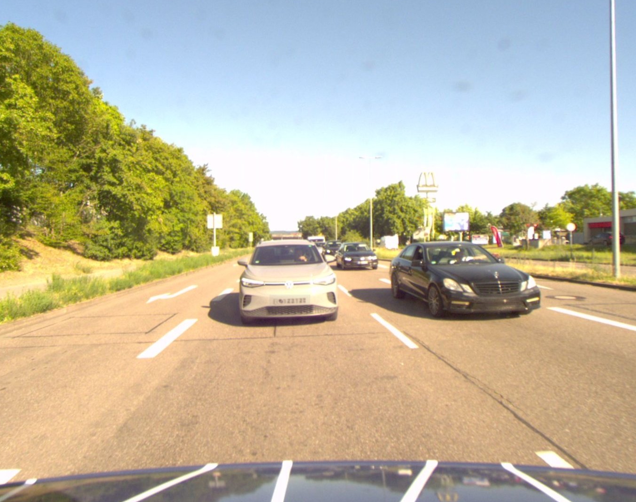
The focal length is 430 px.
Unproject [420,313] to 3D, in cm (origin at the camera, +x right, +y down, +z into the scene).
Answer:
(224, 140, 976)

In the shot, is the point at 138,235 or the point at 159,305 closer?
the point at 159,305

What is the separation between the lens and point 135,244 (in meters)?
27.5

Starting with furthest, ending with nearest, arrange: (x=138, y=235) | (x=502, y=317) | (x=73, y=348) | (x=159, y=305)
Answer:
(x=138, y=235)
(x=159, y=305)
(x=502, y=317)
(x=73, y=348)

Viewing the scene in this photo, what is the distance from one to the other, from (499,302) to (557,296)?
15.4 feet

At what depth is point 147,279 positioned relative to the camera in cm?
1608

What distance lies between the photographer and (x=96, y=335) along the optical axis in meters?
8.14

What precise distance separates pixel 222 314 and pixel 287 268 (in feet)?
7.37

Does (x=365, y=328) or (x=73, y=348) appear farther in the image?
(x=365, y=328)

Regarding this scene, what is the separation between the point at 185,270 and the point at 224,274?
2219 mm

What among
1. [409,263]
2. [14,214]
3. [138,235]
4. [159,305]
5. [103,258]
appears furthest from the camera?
[138,235]

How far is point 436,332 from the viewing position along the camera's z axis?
7757 mm

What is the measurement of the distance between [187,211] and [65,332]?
31.5 m

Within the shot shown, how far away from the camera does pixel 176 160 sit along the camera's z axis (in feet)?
125

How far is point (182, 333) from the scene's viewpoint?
8.05 metres

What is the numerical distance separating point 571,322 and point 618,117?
27.2 ft

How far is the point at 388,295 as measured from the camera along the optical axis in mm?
12122

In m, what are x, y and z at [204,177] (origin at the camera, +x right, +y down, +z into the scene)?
(-15.14, -9.70, 55.08)

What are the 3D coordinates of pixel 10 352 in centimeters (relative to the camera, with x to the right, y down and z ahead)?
(-530, 173, 695)

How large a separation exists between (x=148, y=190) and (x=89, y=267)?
18.4 ft

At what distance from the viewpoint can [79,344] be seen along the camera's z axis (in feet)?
24.1

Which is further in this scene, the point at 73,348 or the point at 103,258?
the point at 103,258

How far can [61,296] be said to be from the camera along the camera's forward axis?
10.6 meters
